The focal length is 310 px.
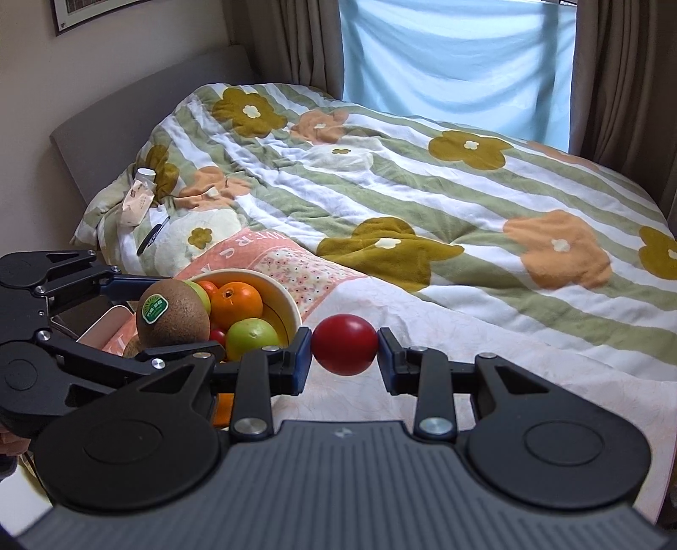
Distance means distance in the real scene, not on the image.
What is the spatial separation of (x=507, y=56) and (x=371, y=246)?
1.097 metres

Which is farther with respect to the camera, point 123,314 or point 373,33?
point 373,33

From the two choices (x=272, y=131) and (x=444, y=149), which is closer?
(x=444, y=149)

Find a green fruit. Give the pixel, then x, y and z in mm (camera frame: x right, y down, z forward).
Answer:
(251, 338), at (-78, 69, 261)

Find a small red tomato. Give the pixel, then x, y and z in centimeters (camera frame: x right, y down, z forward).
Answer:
(345,351), at (0.2, 3.8, 12.9)

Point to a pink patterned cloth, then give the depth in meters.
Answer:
(295, 266), 0.386 meters

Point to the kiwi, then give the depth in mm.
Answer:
[172,313], 159 mm

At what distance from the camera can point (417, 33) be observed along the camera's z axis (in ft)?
3.677

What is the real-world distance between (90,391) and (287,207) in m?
0.769

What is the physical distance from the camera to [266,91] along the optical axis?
4.167 feet

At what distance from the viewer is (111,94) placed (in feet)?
2.899

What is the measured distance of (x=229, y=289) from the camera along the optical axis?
306 millimetres

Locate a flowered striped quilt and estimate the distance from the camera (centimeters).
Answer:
(423,190), 80.4 centimeters

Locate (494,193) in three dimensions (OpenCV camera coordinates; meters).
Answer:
(0.408, -0.178, 0.757)

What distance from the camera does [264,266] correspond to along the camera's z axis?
1.279ft

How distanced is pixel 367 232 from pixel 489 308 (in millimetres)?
320

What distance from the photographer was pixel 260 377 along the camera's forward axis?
0.079m

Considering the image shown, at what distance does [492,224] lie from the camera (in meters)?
0.683

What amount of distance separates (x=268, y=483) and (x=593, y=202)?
100.8 centimetres

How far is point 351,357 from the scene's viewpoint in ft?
0.424

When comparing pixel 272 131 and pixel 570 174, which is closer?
pixel 570 174

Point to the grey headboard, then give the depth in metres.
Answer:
(126,123), 0.973 metres

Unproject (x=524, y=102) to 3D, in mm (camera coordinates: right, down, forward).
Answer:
(799, -688, 1080)
